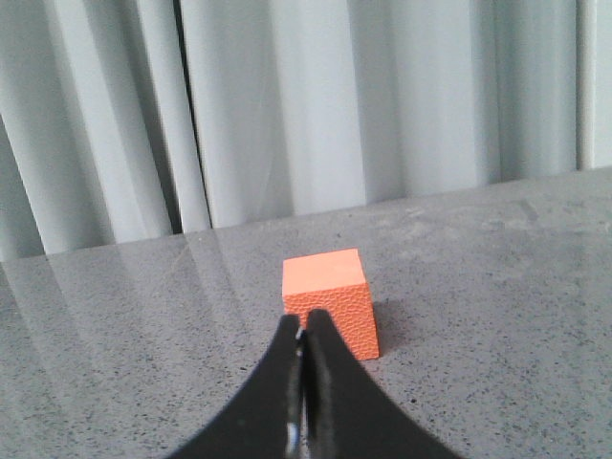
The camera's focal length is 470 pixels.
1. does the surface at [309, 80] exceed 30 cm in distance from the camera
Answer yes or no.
Yes
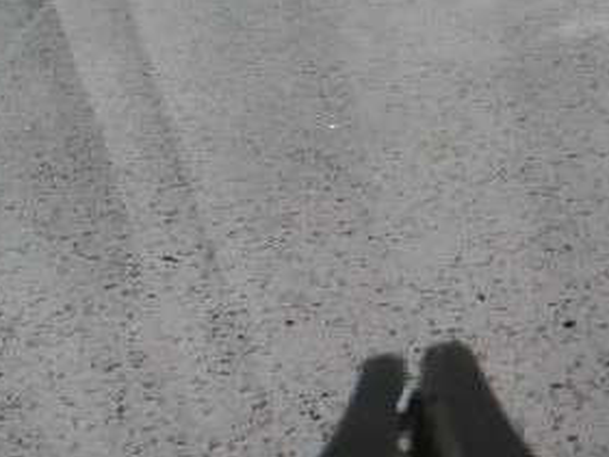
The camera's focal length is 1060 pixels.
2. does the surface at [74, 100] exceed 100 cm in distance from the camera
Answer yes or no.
No
